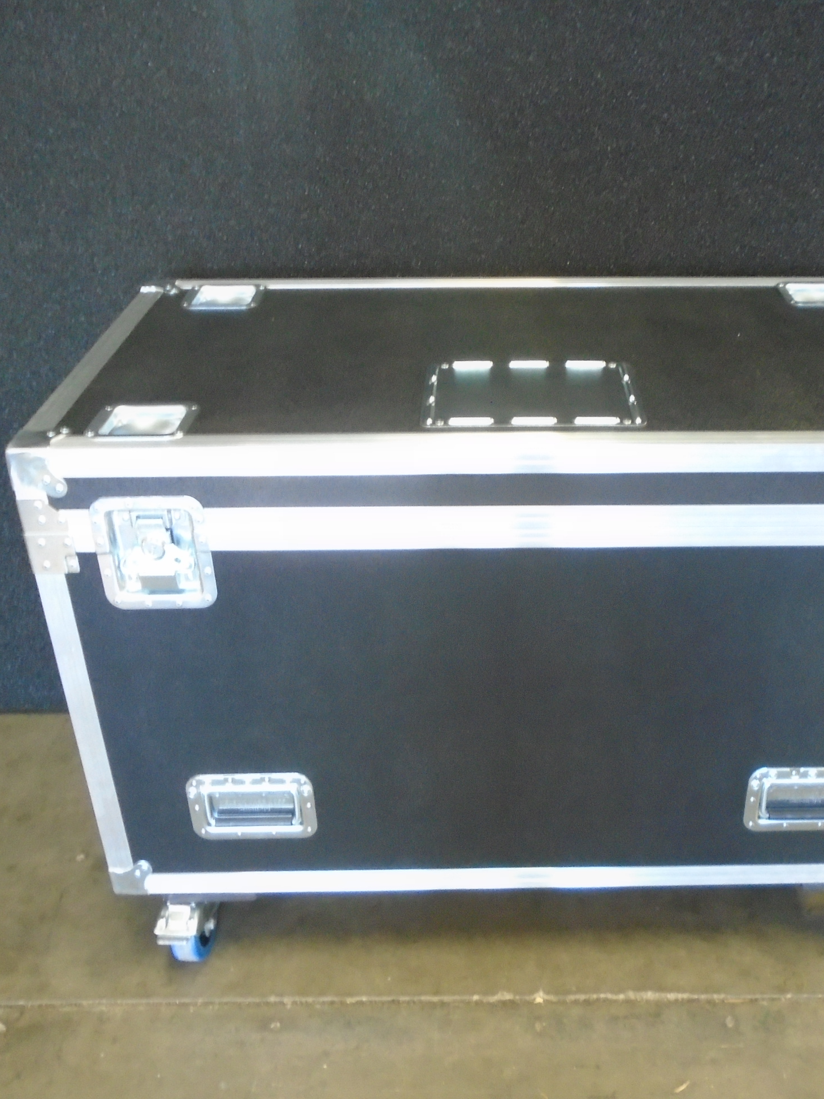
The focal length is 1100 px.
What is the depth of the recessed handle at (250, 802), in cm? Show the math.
Edge pixels: (188, 805), (314, 803)
Actual size ≈ 14.4 cm
Size in pixels = √((314 − 188)² + (805 − 803)²) = 126 px
Depth = focal length × actual size / size in pixels = 1100 × 14.4 / 126 = 125.7 cm
